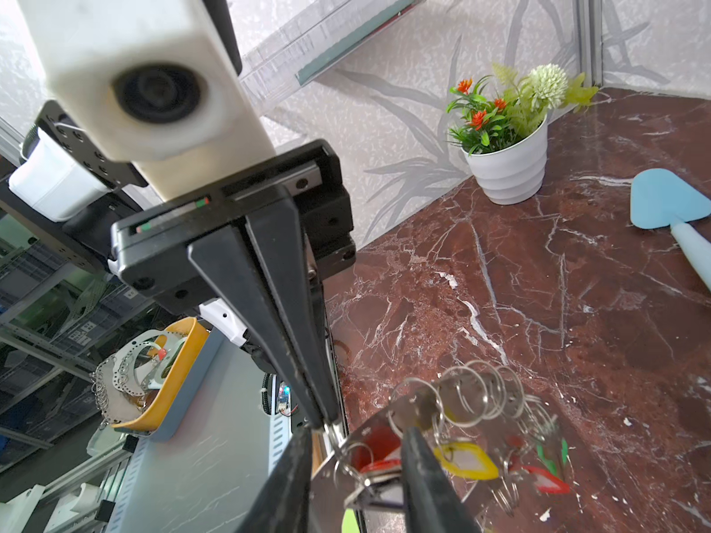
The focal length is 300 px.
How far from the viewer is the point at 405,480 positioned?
0.087 m

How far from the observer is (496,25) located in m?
0.596

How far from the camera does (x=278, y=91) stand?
1.684ft

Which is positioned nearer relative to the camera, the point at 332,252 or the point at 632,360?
the point at 332,252

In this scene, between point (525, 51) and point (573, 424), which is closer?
point (573, 424)

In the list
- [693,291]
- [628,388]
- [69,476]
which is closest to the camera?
[628,388]

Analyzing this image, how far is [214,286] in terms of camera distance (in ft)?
0.366

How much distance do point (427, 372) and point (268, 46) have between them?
572 mm

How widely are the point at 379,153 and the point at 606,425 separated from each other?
1.905ft

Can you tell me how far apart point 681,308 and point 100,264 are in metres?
0.660

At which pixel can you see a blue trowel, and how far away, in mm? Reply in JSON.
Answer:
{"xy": [685, 231], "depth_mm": 353}

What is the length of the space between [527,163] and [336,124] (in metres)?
0.374

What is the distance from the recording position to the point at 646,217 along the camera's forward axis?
15.47 inches

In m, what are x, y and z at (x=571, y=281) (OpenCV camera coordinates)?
(0.286, 0.019, 0.400)

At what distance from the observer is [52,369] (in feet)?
7.319

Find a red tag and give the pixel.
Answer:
(541,478)

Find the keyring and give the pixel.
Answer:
(380, 466)

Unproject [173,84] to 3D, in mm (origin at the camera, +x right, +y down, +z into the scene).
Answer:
(-42, -40, 70)

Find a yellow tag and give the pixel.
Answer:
(468,459)

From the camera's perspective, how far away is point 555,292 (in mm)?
402

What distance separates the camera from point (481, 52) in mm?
616
